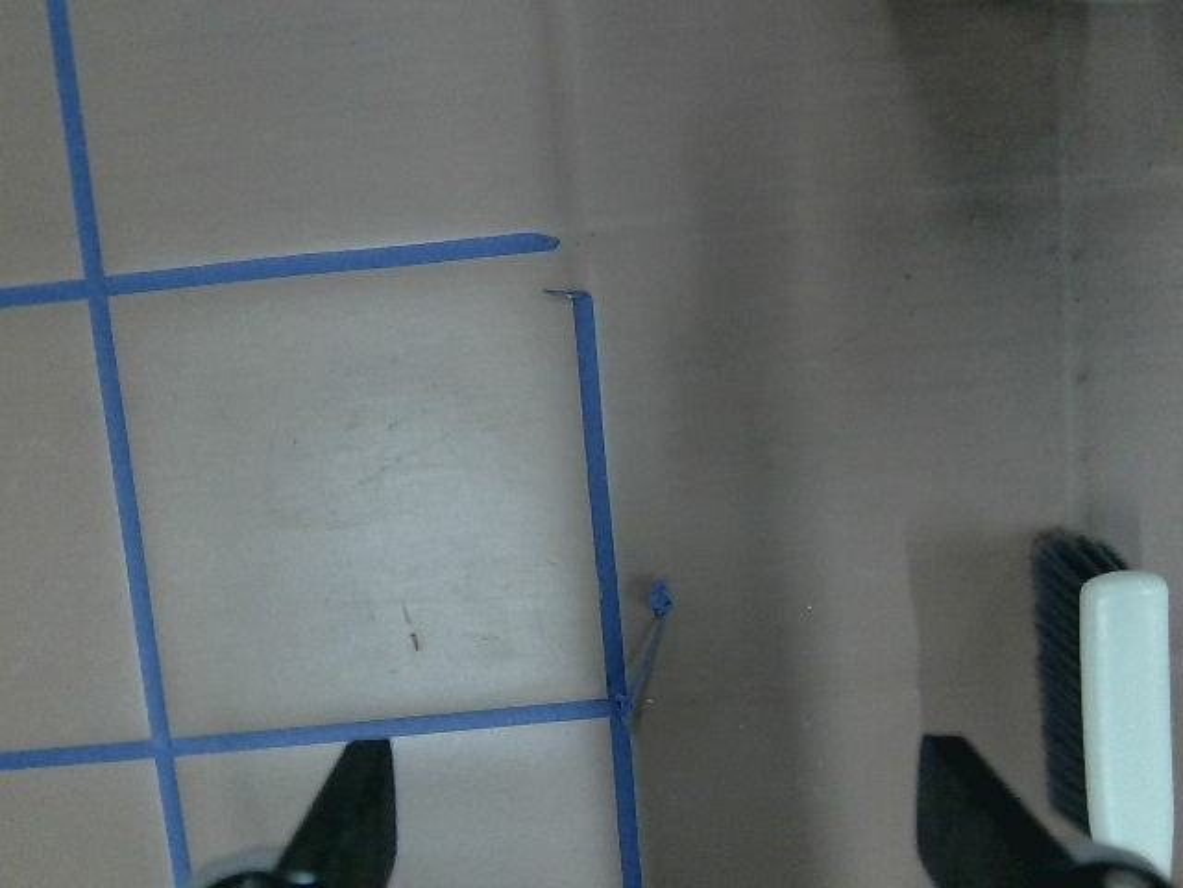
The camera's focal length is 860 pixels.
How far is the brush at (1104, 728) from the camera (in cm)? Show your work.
True size ≈ 14.3 cm
Edges: (1098, 541), (1108, 844)
Size in pixels = √((1108 − 1098)² + (844 − 541)²) = 303 px
Depth = focal length × true size ÷ size in pixels = 860 × 14.3 ÷ 303 = 40.6 cm
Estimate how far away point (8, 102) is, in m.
0.419
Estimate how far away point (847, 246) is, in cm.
42.4
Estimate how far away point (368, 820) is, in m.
0.129
